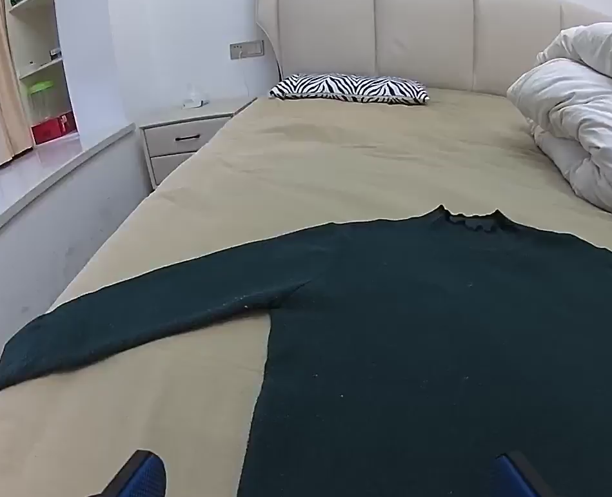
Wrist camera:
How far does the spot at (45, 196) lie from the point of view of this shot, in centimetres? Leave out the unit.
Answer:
117.8
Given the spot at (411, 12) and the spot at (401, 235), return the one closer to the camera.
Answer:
spot at (401, 235)
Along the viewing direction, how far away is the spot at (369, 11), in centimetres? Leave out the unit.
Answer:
154.2
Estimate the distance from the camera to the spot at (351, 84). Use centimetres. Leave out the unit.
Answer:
141.7
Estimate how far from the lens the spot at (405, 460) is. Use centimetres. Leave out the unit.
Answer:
23.3
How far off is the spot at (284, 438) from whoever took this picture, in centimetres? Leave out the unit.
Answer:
25.6
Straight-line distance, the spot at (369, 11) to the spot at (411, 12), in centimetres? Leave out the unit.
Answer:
18.4
